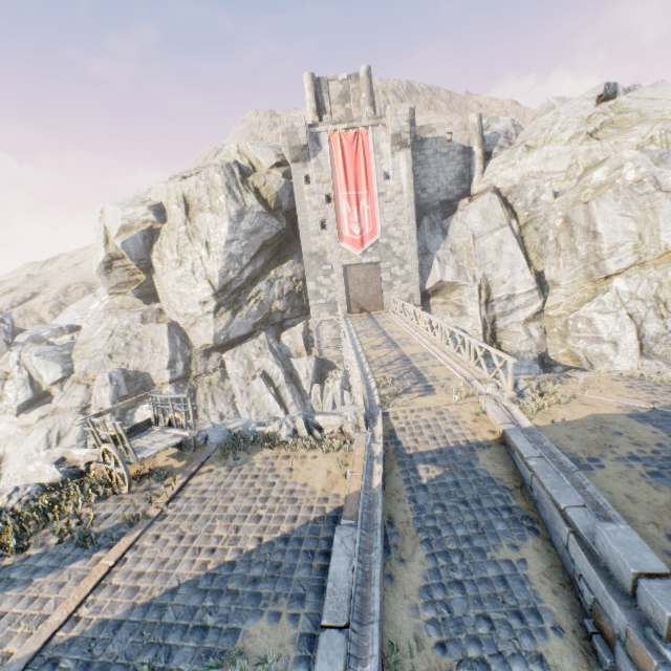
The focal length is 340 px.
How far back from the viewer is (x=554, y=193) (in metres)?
25.0

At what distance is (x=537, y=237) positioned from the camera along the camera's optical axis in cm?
2500

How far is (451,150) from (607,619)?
101 feet

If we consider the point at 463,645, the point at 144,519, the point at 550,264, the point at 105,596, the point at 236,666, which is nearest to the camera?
the point at 236,666

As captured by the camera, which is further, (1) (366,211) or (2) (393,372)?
(1) (366,211)

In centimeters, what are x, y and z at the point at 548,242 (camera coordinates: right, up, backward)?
(1557, 677, -2448)

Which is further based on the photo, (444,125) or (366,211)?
(444,125)

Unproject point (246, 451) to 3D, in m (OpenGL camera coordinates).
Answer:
(-2.25, -2.94, -8.51)

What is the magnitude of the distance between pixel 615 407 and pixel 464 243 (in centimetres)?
2068

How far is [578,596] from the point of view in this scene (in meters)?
5.14

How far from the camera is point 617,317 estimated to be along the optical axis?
19453 millimetres

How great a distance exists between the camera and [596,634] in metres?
4.58

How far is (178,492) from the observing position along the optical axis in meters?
7.41

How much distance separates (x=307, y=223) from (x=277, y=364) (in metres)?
11.2

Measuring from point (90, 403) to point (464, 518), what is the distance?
1101 inches

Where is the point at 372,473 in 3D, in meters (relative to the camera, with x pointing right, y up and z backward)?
(0.80, -2.98, -7.25)

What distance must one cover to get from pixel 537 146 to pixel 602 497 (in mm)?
28754

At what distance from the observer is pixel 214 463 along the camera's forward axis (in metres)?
8.36

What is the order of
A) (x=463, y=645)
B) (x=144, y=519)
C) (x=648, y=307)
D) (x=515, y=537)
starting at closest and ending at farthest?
(x=463, y=645) → (x=515, y=537) → (x=144, y=519) → (x=648, y=307)

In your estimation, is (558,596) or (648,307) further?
(648,307)

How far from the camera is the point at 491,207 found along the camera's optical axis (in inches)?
1031

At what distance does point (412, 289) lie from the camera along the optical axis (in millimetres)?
27281

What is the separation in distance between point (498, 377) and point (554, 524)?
5.73 m
